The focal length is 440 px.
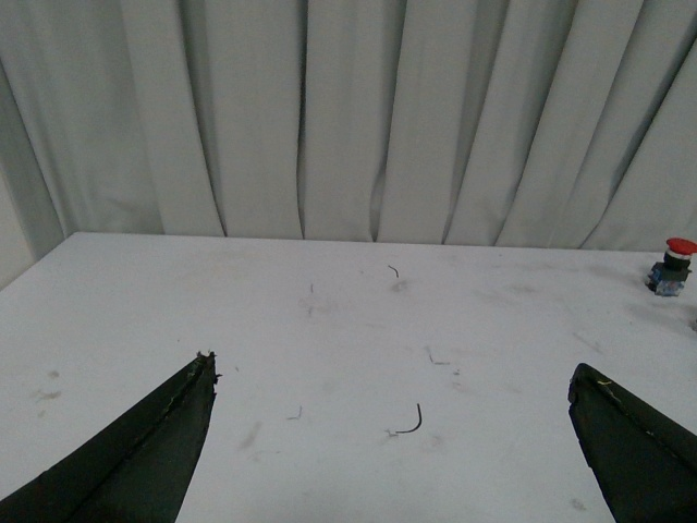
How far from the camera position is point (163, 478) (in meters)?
0.078

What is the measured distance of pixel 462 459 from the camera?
0.369 m

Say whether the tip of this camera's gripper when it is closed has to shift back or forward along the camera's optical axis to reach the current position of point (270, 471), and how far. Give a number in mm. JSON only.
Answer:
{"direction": "forward", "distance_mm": 250}

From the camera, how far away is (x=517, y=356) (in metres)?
0.482

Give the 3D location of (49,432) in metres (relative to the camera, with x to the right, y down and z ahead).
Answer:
(-0.262, 0.143, 0.375)

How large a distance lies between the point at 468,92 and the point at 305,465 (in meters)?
0.476

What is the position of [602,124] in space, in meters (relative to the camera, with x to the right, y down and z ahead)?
(0.336, -0.190, 0.571)

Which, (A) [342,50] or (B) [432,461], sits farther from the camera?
(A) [342,50]

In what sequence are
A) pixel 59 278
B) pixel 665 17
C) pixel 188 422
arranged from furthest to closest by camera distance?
pixel 59 278 > pixel 665 17 > pixel 188 422

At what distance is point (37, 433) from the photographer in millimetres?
375

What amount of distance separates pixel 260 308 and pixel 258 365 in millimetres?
100

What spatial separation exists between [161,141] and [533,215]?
21.49 inches

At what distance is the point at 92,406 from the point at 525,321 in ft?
1.581

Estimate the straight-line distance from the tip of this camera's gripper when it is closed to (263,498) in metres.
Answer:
0.289

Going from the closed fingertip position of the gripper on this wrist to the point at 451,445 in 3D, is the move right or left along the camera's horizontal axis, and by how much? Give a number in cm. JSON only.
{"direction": "right", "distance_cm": 8.1}

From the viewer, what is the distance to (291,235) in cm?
69.0

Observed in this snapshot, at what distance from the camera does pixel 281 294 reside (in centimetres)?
56.7

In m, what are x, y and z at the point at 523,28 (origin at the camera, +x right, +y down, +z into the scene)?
(0.206, -0.282, 0.509)

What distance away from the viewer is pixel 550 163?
1.966ft

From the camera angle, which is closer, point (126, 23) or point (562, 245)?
point (126, 23)

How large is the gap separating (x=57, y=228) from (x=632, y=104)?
835 millimetres

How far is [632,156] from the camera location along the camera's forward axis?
23.86 inches

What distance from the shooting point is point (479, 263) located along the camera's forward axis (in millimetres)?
656

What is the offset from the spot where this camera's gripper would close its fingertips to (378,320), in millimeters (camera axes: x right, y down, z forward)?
(26, 43, 426)

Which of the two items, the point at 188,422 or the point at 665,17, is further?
the point at 665,17

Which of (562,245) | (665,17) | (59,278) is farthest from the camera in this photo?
(562,245)

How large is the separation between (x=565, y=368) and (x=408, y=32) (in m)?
0.421
